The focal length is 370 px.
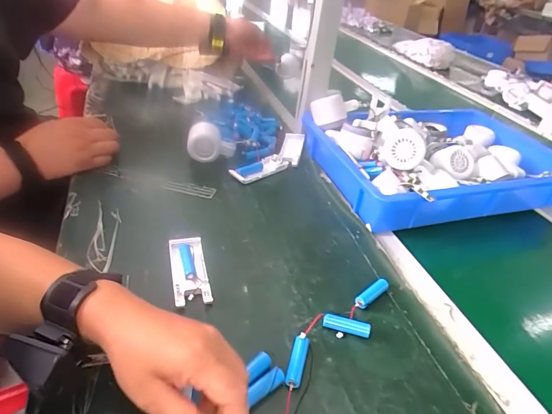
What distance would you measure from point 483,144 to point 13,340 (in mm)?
774

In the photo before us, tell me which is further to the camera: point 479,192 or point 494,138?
point 494,138

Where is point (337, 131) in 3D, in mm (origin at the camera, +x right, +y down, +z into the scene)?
(106, -130, 636)

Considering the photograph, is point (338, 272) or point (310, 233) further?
point (310, 233)

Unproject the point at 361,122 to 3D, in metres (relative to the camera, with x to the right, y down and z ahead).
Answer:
(0.143, -0.140, 0.615)

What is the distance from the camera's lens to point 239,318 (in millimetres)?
404

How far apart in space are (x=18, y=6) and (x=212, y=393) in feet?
2.73

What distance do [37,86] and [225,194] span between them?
1.66 meters

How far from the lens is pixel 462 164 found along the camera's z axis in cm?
58.5

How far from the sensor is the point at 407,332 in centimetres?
41.2

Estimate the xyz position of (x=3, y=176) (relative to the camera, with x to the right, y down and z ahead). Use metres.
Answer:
(-0.384, -0.044, 0.525)

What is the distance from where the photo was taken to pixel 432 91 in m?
1.38

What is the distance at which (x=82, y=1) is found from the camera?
2.635 ft

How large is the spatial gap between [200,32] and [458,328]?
782 millimetres

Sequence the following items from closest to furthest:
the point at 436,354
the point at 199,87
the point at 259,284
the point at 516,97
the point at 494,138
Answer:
the point at 436,354 < the point at 259,284 < the point at 494,138 < the point at 199,87 < the point at 516,97

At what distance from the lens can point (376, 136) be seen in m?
0.59

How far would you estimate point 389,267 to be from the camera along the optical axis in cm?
47.9

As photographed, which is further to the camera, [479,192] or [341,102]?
[341,102]

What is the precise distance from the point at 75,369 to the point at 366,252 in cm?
35.6

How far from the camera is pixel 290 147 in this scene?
27.15 inches

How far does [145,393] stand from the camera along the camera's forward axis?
0.855 feet

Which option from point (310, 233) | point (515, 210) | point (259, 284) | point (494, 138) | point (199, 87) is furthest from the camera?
point (199, 87)

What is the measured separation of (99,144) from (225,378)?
0.46m
